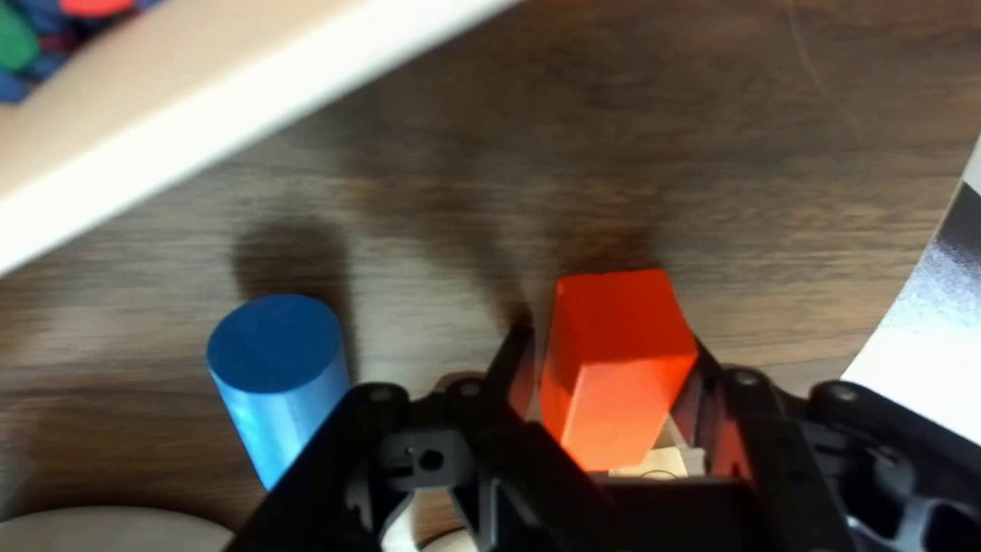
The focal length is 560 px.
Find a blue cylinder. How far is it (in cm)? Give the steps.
Position in the image: (280, 376)
Edges: (227, 410), (345, 356)
Size in the image = sqrt((345 - 227)^2 + (410 - 356)^2) = 130 px
True size ≈ 2.8 cm
Distance = focal length * true size / size in the image = 560 * 2.8 / 130 = 12.1 cm
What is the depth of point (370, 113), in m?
0.11
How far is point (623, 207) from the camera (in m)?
0.13
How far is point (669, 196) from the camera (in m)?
0.13
